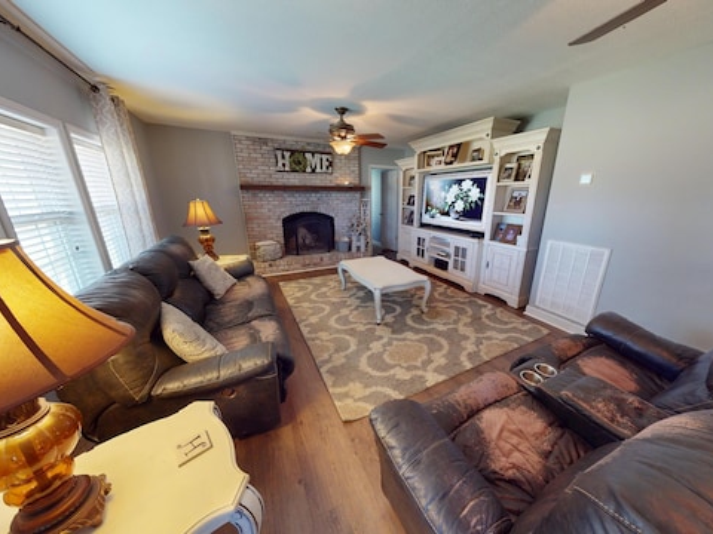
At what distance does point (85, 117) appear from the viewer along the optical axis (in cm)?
252

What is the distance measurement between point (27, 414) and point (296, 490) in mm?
1096

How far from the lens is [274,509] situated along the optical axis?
1238 mm

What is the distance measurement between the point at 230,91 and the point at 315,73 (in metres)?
0.94

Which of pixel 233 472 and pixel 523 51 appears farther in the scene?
pixel 523 51

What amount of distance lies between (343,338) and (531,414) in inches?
65.4

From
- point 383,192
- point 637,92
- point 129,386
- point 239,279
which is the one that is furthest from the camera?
point 383,192

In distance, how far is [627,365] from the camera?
1307mm

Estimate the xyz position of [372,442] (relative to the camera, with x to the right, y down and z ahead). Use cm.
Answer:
(11, 100, 152)

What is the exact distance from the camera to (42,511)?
68 cm

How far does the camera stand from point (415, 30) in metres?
1.60

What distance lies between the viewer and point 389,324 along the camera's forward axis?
107 inches

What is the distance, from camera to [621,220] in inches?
79.9

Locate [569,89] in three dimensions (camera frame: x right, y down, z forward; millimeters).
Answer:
(1939, -1594, 2247)

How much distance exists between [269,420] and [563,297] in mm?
2791

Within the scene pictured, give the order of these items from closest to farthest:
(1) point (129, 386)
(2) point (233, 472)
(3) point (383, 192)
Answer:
(2) point (233, 472), (1) point (129, 386), (3) point (383, 192)

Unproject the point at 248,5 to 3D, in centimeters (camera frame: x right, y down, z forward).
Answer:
(-54, -138, 147)

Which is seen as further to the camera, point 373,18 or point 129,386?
point 373,18

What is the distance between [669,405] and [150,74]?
3.84 meters

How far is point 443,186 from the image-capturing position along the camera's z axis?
3.90 metres

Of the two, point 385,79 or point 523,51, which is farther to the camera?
point 385,79

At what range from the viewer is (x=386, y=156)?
205 inches

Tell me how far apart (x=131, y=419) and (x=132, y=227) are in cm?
234
